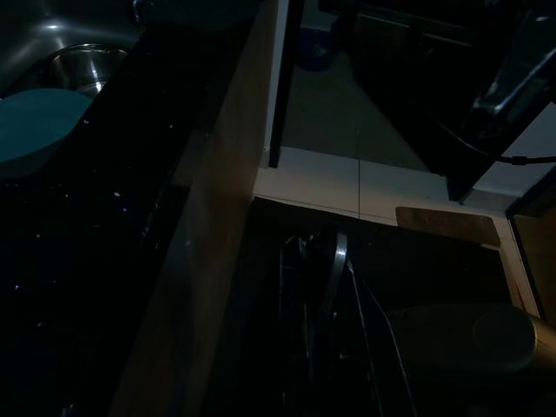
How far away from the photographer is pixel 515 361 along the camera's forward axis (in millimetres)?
299

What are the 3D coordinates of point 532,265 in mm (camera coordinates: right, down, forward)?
(871, 194, 1177)

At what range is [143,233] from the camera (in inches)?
7.64

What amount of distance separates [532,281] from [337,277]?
136.1 cm

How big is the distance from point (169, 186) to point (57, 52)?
51.2cm

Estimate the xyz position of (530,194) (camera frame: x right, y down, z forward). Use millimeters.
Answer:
(911, -53, 1239)

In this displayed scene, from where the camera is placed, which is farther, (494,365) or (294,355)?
(494,365)

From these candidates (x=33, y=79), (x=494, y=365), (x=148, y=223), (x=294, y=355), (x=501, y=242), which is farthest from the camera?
(x=501, y=242)

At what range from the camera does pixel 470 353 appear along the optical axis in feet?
1.05

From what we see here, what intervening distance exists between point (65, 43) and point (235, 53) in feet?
1.65

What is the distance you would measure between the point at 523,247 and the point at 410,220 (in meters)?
0.41

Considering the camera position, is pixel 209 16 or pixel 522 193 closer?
pixel 209 16

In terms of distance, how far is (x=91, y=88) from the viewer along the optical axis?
23.75 inches

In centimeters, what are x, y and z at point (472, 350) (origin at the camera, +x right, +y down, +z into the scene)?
(18.1, 13.2, 32.1)

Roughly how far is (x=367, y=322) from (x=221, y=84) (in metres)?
0.27

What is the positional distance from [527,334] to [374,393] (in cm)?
32.4

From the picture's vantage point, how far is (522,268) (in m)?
1.18

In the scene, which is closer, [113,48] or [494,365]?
[494,365]

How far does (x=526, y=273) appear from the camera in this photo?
116.3 centimetres

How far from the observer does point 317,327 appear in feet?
0.26

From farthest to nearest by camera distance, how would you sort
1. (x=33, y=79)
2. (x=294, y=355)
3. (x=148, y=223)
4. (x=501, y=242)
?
1. (x=501, y=242)
2. (x=33, y=79)
3. (x=148, y=223)
4. (x=294, y=355)

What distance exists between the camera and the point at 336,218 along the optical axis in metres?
1.24

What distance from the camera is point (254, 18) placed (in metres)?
0.37
